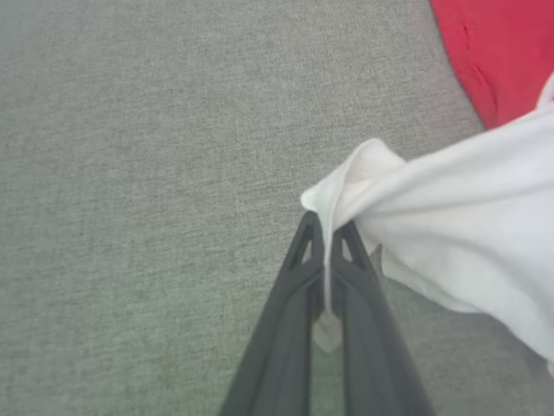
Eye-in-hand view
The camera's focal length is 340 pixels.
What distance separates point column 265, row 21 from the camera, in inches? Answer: Its depth is about 7.4 in.
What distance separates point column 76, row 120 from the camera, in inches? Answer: Its depth is about 7.0 in.
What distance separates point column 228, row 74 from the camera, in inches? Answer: Its depth is about 6.9 in.
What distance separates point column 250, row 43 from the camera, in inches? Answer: Its depth is about 7.2 in.
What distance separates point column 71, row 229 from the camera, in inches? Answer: Its depth is about 5.9 in.
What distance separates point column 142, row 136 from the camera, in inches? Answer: Its depth is about 6.5 in.
